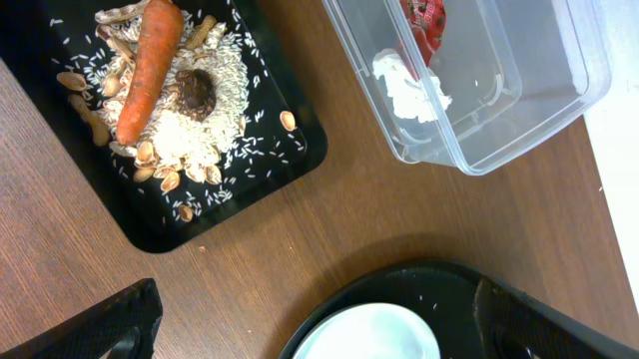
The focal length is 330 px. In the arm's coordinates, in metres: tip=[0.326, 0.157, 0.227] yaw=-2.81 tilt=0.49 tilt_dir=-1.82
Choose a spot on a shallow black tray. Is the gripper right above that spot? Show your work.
Shallow black tray: at (141, 208)
Where the gripper would land: (253, 203)
Error right in the image ≈ -0.099 m
Error up in the image ≈ -0.005 m
Image right, in the arm's axes = (cos(yaw), sin(yaw)) = (cos(-2.81), sin(-2.81)) = (-0.946, -0.326)
Image up, in the arm's axes = (-sin(yaw), cos(yaw)) = (0.326, -0.946)
Move = error right × image right + error up × image up = -0.099 × (-0.946, -0.326) + (-0.005) × (0.326, -0.946) = (0.092, 0.037) m
Goal = tip + move = (0.326, 0.157) + (0.092, 0.037) = (0.418, 0.194) m
Distance to move = √(0.092² + 0.037²) = 0.099 m
Lined up (within 0.02 m)? 0.099 ≥ 0.02, so no
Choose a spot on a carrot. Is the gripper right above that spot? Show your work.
Carrot: at (163, 20)
Where the gripper would land: (253, 203)
Error right in the image ≈ -0.074 m
Error up in the image ≈ 0.151 m
Image right, in the arm's axes = (cos(yaw), sin(yaw)) = (cos(-2.81), sin(-2.81)) = (-0.946, -0.326)
Image up, in the arm's axes = (-sin(yaw), cos(yaw)) = (0.326, -0.946)
Move = error right × image right + error up × image up = -0.074 × (-0.946, -0.326) + 0.151 × (0.326, -0.946) = (0.119, -0.119) m
Goal = tip + move = (0.326, 0.157) + (0.119, -0.119) = (0.445, 0.038) m
Distance to move = √(0.119² + (-0.119)²) = 0.168 m
Lined up (within 0.02 m)? 0.168 ≥ 0.02, so no
